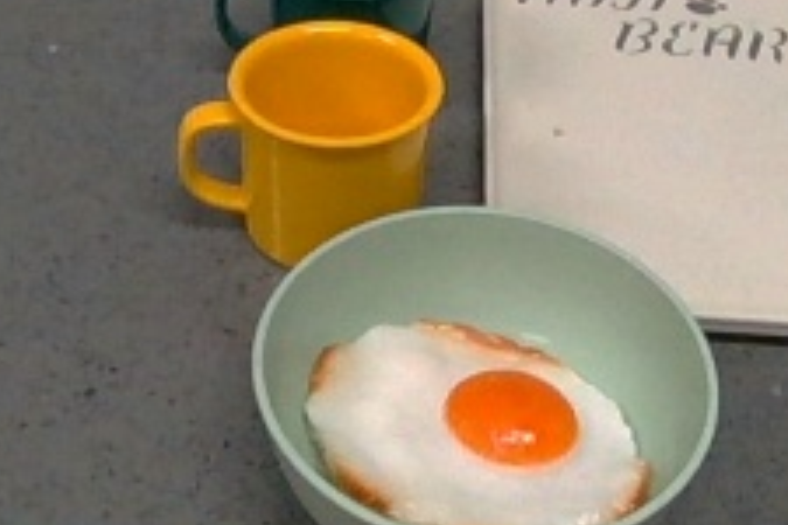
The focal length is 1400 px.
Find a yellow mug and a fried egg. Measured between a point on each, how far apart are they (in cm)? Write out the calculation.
Yellow mug: pixel (334, 103), depth ≈ 54.0 cm
Fried egg: pixel (457, 428), depth ≈ 42.5 cm
Offset in the image plane ≈ 10.6 cm
Depth offset = 54.0 − 42.5 = 11.5 cm
Distance = √(offset in the image plane² + depth offset²) = √(10.6² + 11.5²) = 15.6 cm
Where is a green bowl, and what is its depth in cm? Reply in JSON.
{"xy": [481, 267], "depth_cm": 46.6}
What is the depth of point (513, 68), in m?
0.641
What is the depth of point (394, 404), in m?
0.430
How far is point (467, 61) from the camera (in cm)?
65.4
